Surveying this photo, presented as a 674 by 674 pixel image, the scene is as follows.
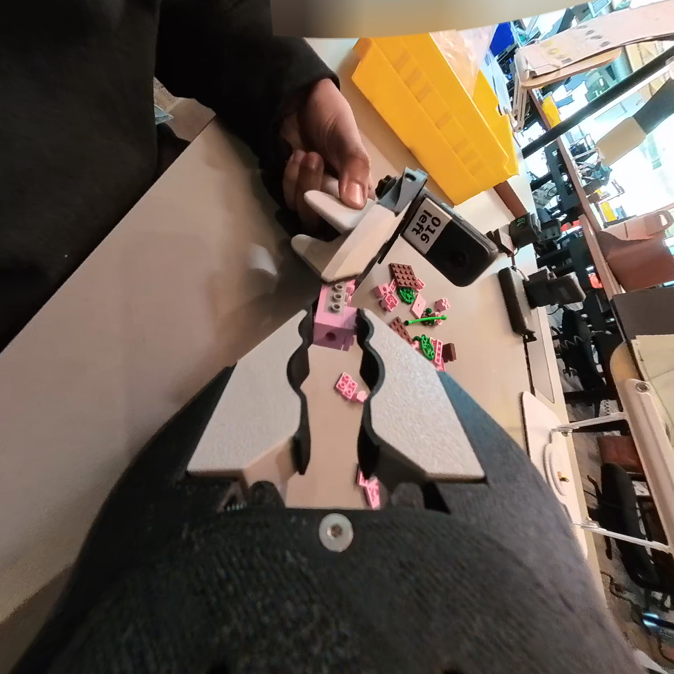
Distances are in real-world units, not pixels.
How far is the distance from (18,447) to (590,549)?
2.276 feet

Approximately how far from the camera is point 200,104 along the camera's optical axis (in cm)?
25.1

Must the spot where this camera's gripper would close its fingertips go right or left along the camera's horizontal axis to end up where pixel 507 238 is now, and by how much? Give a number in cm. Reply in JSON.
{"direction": "right", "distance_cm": 35.7}

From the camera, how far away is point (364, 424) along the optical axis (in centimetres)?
7.6

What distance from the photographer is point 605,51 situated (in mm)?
822

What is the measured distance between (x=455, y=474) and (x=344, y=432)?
0.541 feet

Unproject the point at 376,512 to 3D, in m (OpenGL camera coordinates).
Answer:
(0.007, -0.033, -0.053)

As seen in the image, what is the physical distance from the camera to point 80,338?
0.139 meters

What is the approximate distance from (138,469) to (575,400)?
2310 millimetres

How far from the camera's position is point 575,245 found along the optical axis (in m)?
1.934

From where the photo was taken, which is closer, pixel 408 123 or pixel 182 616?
pixel 182 616

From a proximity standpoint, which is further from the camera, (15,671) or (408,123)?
(408,123)

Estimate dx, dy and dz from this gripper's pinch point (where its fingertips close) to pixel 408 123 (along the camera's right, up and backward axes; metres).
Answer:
(0.108, 0.307, -0.273)

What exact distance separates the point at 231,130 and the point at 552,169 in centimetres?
317.2

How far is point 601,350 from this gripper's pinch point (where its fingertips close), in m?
2.043

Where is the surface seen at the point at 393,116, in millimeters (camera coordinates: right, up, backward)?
(84, 331, -424)

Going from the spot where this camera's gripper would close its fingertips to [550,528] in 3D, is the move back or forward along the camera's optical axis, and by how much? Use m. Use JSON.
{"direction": "back", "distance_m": 0.099}

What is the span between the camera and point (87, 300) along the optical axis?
145 mm

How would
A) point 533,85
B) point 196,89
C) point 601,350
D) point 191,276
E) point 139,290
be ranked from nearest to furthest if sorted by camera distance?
point 139,290 → point 191,276 → point 196,89 → point 533,85 → point 601,350

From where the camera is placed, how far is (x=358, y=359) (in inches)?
10.04

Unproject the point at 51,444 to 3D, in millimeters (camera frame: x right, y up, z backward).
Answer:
(-124, -47, -123)

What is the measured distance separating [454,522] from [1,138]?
8.14 inches

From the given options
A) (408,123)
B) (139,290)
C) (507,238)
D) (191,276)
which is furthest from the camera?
(507,238)

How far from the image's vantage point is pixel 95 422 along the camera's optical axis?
13.3 cm

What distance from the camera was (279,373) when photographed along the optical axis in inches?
3.59

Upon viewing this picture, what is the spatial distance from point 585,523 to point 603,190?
5879 mm

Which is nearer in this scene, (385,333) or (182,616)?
(182,616)
